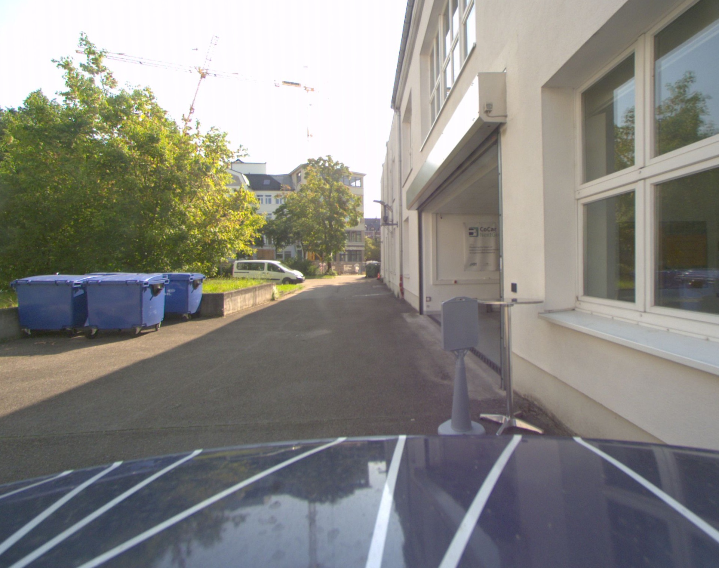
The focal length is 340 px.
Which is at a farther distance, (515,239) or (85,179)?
(85,179)

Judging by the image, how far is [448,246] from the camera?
1002 cm

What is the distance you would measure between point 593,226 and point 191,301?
32.2ft

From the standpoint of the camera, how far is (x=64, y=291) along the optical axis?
799 cm

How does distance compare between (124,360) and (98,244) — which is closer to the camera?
(124,360)

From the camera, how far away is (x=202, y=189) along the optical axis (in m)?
13.4

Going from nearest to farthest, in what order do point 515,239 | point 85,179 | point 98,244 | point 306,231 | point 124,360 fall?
point 515,239 → point 124,360 → point 85,179 → point 98,244 → point 306,231

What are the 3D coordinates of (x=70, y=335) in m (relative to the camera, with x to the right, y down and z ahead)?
(-6.00, 1.05, 8.20)

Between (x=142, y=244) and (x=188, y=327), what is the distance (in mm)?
5405

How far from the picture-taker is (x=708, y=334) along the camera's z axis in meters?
3.69

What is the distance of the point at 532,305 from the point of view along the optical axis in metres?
3.11

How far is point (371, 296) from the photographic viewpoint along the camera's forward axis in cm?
1750

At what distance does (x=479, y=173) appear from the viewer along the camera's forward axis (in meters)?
5.40

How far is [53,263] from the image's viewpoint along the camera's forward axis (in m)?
12.9

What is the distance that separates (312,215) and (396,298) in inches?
1228

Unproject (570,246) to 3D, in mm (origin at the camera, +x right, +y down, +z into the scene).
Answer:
(1967, -339, 2897)

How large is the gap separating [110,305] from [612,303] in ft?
29.7

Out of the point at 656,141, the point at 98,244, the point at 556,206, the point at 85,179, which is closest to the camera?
the point at 656,141

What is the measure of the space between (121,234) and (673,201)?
13703mm

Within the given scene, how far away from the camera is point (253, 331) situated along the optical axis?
9.33m

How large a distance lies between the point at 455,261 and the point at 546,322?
286 inches

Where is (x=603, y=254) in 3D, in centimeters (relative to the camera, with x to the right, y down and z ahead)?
(229, -27, 289)

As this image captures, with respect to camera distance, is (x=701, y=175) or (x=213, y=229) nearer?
(x=701, y=175)
